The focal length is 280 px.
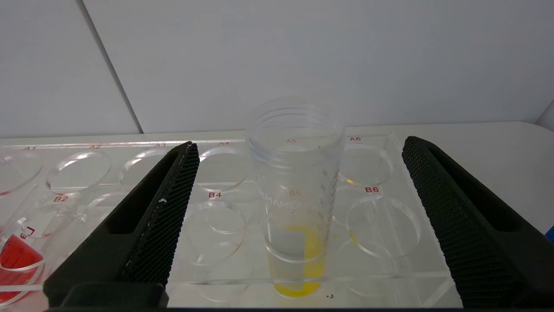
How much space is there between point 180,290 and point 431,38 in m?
0.257

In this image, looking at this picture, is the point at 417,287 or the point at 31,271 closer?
the point at 31,271

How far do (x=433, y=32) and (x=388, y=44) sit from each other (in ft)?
0.114

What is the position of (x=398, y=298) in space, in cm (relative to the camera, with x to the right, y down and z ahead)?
(6.8, 7.9, 16.0)

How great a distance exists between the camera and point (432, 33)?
221mm

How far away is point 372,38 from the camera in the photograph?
0.223 m

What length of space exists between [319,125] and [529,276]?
22.4cm

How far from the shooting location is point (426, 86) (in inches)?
9.99

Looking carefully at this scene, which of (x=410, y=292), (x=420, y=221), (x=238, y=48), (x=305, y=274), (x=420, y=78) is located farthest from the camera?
(x=420, y=78)

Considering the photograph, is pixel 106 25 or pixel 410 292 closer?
pixel 410 292

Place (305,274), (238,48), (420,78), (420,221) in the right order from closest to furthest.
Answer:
(305,274), (420,221), (238,48), (420,78)

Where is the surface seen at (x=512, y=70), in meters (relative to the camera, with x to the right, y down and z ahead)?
(0.205, -0.078, 0.245)

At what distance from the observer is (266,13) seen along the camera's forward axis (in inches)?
8.17

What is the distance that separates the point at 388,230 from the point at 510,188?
0.114 metres

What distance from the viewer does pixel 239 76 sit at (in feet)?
0.793

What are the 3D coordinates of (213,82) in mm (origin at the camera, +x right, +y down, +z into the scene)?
(-57, -67, 245)

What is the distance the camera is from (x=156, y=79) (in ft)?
0.794

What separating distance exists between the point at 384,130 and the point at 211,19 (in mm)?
184

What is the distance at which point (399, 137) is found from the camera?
0.268 meters

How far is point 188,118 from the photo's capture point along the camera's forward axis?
0.887 feet

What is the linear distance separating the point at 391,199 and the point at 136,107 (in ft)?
0.773

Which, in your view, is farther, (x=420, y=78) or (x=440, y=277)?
(x=420, y=78)

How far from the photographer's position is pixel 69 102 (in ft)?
0.839
